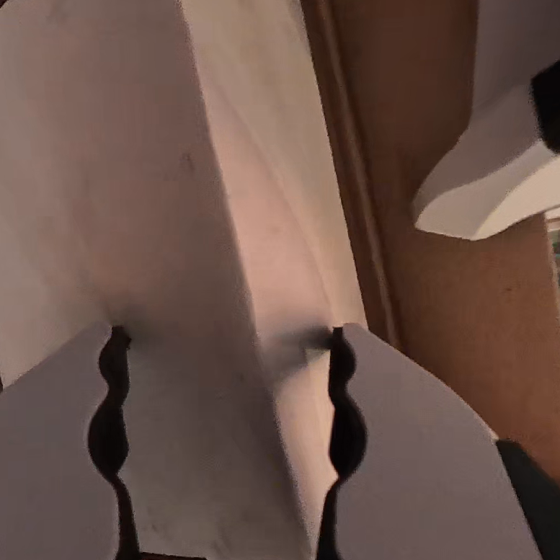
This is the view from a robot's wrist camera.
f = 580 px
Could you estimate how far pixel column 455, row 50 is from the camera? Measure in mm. It's roughly 156 mm from the lens.
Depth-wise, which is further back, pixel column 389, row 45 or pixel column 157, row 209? Pixel column 389, row 45.
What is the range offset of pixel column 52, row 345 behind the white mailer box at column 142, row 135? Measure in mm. Looks like 27 mm.
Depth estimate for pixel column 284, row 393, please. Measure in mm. About 125 mm from the camera.
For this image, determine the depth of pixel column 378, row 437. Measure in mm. About 92 mm.
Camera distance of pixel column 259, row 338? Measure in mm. Estimated at 122 mm.
